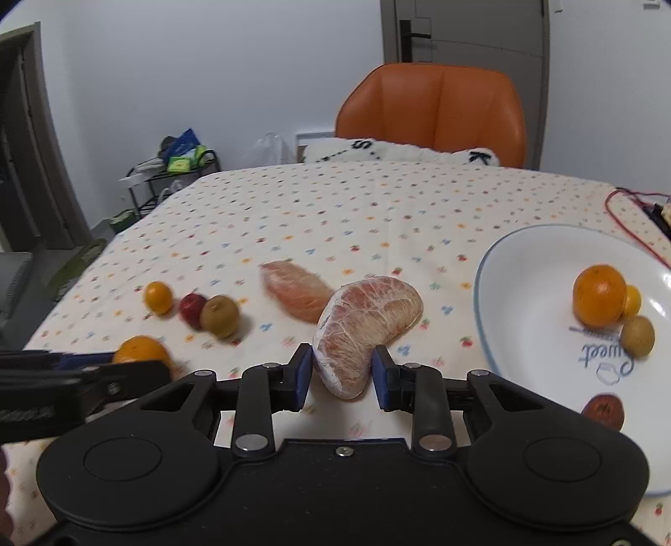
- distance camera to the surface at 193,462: 0.046 m
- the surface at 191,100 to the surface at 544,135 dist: 2.013 m
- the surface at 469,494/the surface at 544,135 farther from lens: The surface at 544,135
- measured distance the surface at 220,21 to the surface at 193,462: 1.916 m
